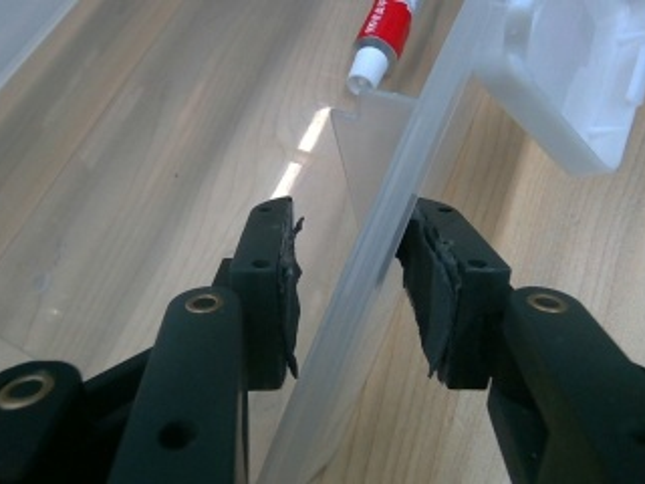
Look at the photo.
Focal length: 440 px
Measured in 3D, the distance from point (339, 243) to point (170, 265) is 7.3 centimetres.
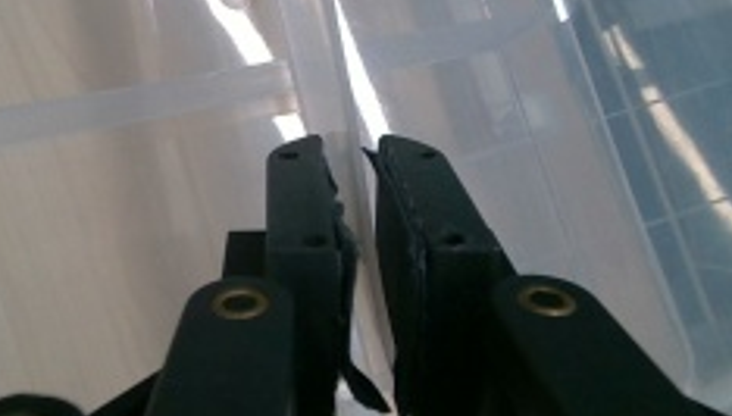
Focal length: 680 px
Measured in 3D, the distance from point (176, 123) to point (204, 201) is 3.6 centimetres.
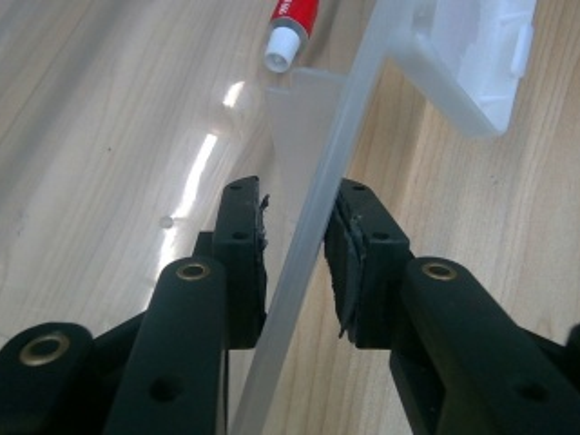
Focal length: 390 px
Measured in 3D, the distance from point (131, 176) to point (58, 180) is 3.8 centimetres.
